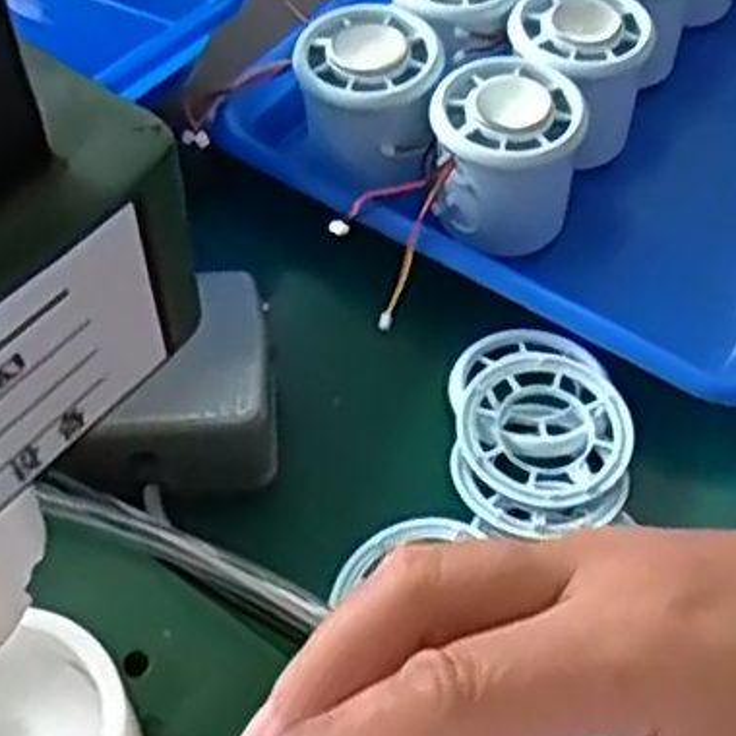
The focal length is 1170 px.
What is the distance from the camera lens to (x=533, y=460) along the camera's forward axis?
385 mm

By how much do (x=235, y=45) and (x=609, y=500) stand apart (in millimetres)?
345

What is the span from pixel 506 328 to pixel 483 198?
4.8 centimetres

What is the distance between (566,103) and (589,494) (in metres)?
0.146

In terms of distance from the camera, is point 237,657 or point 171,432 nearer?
point 237,657

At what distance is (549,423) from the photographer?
395 mm

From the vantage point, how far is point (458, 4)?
46.0cm

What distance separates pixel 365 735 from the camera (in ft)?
0.713

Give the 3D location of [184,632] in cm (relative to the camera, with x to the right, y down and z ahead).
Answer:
(-4.8, 6.9, 31.6)

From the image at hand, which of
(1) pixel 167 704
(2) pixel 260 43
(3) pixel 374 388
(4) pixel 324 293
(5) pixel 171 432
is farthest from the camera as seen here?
(2) pixel 260 43

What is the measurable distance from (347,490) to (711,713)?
0.187 meters

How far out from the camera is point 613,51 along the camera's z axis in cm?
43.9

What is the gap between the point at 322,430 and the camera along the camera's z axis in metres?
0.408

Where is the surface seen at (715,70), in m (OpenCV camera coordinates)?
(0.160, -0.137, 0.527)

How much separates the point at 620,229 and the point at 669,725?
288mm

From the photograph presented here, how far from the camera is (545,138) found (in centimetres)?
41.2

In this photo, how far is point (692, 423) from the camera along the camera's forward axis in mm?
410

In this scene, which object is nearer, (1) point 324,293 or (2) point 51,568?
(2) point 51,568

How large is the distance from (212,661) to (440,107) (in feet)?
0.704

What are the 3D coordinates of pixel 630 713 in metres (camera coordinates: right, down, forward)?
(0.048, 0.063, 0.215)

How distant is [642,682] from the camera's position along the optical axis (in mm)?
216

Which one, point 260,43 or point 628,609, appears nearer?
point 628,609

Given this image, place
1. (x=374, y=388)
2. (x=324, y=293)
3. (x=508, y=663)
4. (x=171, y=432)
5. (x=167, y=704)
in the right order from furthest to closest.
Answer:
(x=324, y=293) → (x=374, y=388) → (x=171, y=432) → (x=167, y=704) → (x=508, y=663)
